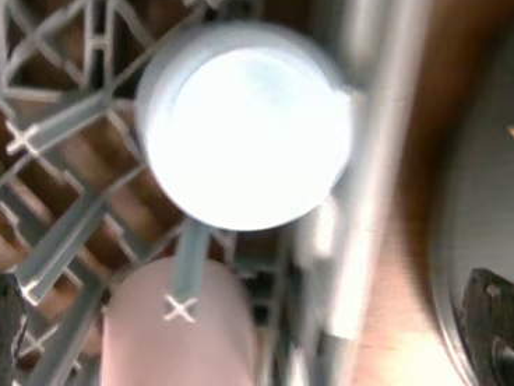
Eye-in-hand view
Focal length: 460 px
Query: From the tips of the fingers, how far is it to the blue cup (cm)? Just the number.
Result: 4.6
